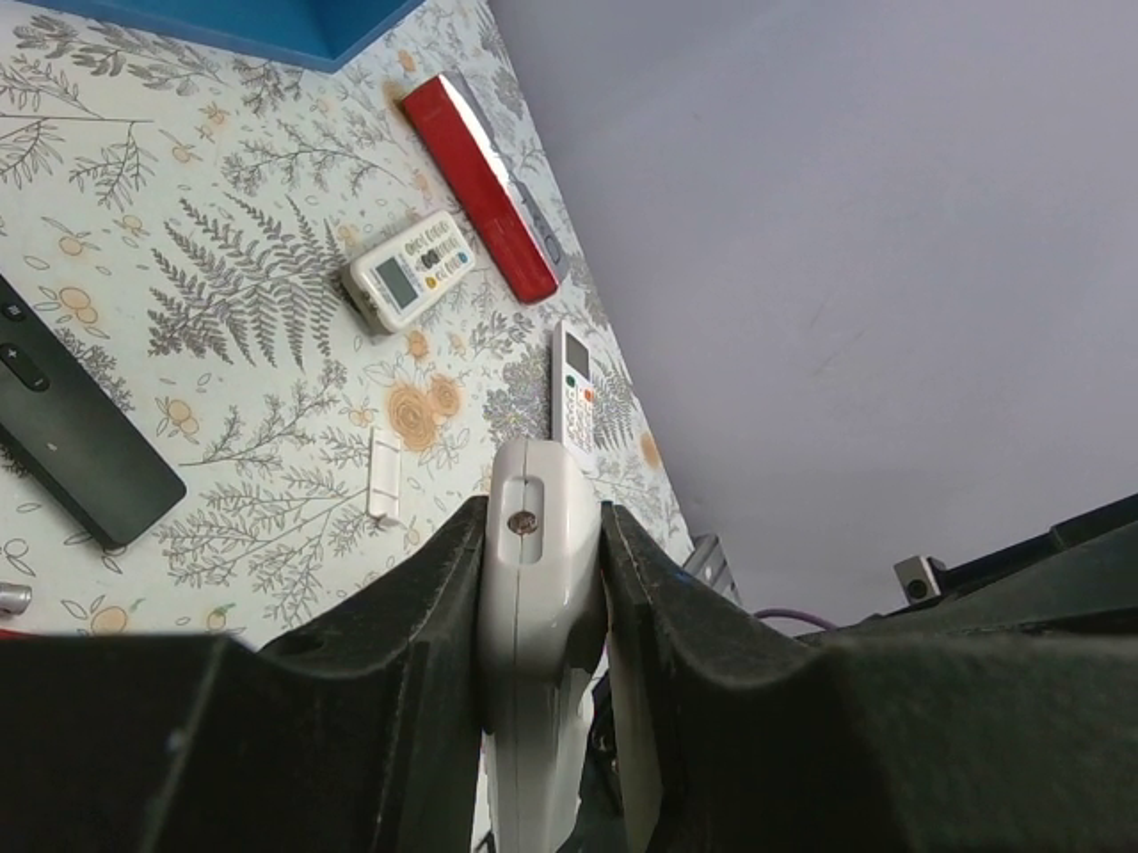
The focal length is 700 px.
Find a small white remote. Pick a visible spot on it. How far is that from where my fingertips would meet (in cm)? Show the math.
Where the fingertips would meet: at (548, 517), depth ~ 14.9 cm
Small white remote: at (397, 279), depth ~ 43.2 cm
Ahead = object depth - fingertip depth = 43.2 - 14.9 = 28.3 cm
Right of the fingertips ~ -9.6 cm
Down from the fingertips ~ -11.3 cm
Distance = sqrt(ahead**2 + right**2 + down**2) = sqrt(28.3**2 + (-9.6)**2 + (-11.3)**2) = 31.9 cm
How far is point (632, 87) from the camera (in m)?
0.75
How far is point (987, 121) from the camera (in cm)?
61.5
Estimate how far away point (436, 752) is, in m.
0.08
